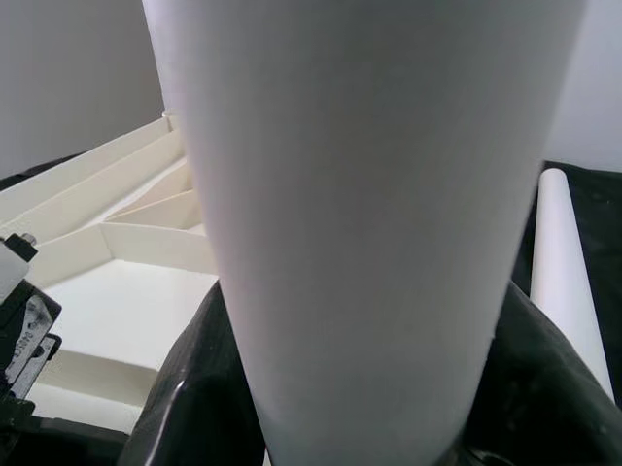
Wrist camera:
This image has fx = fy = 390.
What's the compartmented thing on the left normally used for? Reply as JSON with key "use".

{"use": "holding and sorting items in separate sections"}

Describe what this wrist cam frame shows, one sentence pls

A big, smooth white tapered object fills the middle of the view between dark gripper parts, with a cream divided tray on the left and a white rod on a black surface to the right.

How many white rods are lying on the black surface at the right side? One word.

One

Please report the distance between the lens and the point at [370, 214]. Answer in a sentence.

From the lens, the point at [370, 214] is about 5.4 cm away.

